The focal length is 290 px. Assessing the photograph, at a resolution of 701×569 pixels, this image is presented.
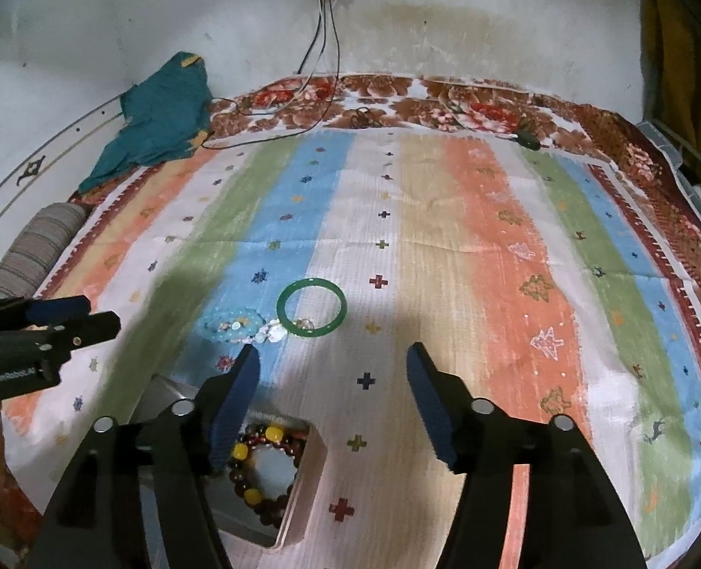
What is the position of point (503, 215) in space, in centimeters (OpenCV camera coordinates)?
(23.0, -10.2, 38.9)

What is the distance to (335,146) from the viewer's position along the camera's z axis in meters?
0.573

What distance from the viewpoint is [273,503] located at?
175 millimetres

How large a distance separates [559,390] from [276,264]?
351 millimetres

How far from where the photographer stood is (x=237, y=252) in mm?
378

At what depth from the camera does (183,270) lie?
1.185ft

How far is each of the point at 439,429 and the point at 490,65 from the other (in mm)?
1037

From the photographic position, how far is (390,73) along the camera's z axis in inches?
29.58

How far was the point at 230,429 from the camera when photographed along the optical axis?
0.264 ft

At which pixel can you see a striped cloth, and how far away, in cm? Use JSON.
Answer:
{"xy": [434, 264], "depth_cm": 33.2}

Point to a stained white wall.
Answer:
(434, 30)

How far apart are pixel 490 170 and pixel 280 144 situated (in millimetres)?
459

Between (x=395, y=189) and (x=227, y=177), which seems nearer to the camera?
(x=395, y=189)

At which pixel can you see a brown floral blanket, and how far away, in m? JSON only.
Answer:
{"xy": [410, 102], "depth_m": 0.699}

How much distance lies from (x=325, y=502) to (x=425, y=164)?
0.529 metres

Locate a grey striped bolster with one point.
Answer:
[38, 249]

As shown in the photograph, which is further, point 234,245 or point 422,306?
point 234,245

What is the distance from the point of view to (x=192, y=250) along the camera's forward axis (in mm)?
388

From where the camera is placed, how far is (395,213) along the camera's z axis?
40.1 centimetres

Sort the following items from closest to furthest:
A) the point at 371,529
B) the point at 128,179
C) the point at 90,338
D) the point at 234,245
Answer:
1. the point at 90,338
2. the point at 371,529
3. the point at 234,245
4. the point at 128,179

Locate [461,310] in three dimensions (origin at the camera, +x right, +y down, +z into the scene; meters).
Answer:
(0.115, 0.028, 0.289)
